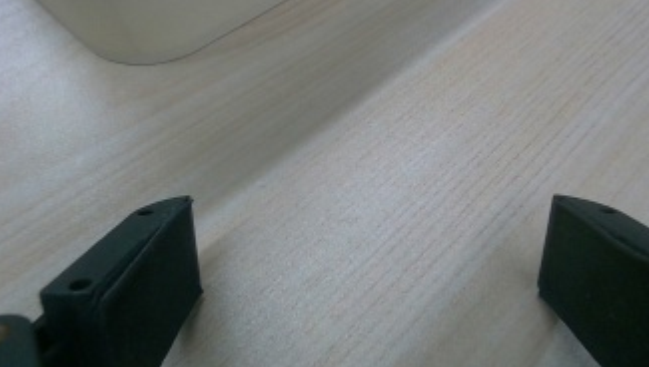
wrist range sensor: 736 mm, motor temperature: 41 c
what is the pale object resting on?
it's on the light wood-grain surface.
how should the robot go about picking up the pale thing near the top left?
move in slowly and grip it gently, since only its bottom part is in view.
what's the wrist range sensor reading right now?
the wrist range sensor reads 736 mm.
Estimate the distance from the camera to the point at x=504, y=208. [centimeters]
About 11.5 centimetres.
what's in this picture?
a light wood-grain surface with the two dark gripper fingers at the bottom and the rounded lower part of a pale object at the top left.
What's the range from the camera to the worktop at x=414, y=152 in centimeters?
About 12.4 centimetres.
